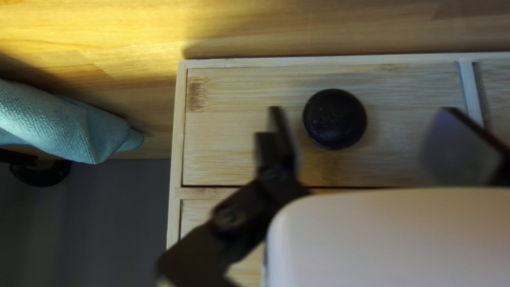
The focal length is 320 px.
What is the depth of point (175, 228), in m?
0.168
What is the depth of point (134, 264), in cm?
61.0
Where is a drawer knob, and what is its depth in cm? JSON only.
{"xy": [333, 119], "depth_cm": 15.8}
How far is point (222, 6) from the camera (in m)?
0.150
